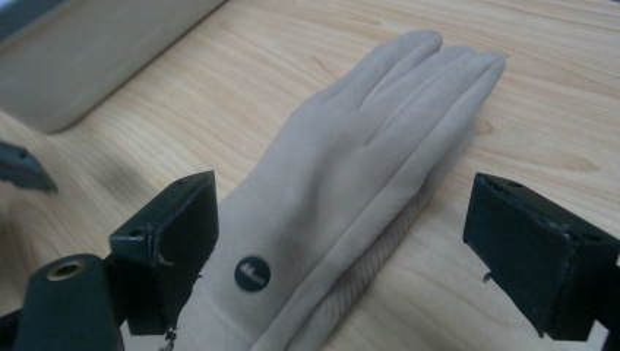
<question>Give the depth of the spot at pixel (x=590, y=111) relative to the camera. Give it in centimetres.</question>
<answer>17.7 cm.</answer>
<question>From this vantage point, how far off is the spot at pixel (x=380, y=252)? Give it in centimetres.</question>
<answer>15.9 cm.</answer>
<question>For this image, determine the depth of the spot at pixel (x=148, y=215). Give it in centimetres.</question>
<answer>7.0 cm.</answer>
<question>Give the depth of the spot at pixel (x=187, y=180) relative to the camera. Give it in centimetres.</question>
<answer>9.0 cm.</answer>
